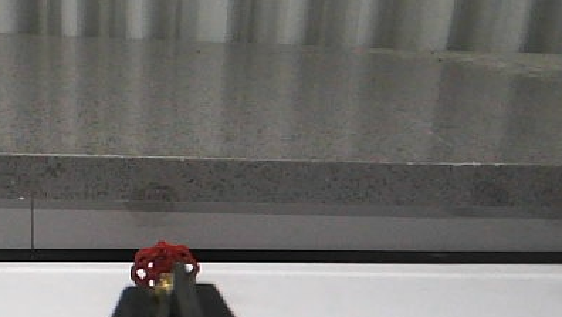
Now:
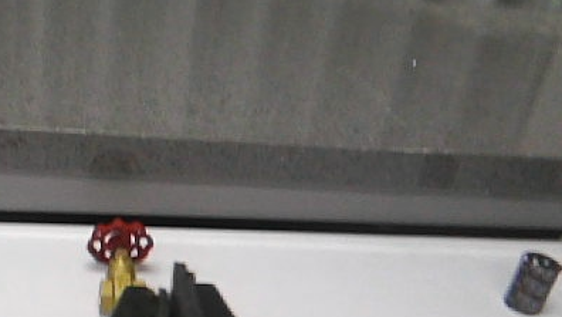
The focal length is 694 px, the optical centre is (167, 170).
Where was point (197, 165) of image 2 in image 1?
[240, 189]
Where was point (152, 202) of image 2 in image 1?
[197, 236]
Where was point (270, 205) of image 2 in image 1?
[317, 232]
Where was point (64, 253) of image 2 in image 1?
[108, 285]
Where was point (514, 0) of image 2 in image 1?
[541, 49]
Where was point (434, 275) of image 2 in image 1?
[499, 295]
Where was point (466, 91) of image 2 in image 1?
[508, 118]
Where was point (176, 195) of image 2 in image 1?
[219, 224]
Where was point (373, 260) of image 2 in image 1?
[432, 284]
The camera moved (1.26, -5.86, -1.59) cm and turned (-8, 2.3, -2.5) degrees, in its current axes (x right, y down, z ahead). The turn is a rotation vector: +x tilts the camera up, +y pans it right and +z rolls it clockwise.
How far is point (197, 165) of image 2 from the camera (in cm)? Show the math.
In image 1: (240, 189)
Lens distortion: small
Without the rotation = (240, 189) rotated by (8, -2.3, 2.5) degrees = (213, 94)
Disparity in y = 94 − 165 = -71 px
Pixels from centre = 94 − 170 = -76 px
Depth = (focal length × move down − pixels from centre × move ahead) ÷ disparity = (694 × (-5.86) − (-76) × (-1.59)) ÷ (-71) = (-4066.84 − 120.84) ÷ (-71) = -4187.68 ÷ (-71) = 59.0 cm
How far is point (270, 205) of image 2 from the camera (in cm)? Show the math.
In image 1: (317, 232)
Lens distortion: small
Without the rotation = (317, 232) rotated by (8, -2.3, 2.5) degrees = (287, 141)
Disparity in y = 141 − 205 = -64 px
Pixels from centre = 141 − 170 = -29 px
Depth = (focal length × move down − pixels from centre × move ahead) ÷ disparity = (694 × (-5.86) − (-29) × (-1.59)) ÷ (-64) = (-4066.84 − 46.11) ÷ (-64) = -4112.95 ÷ (-64) = 64.3 cm
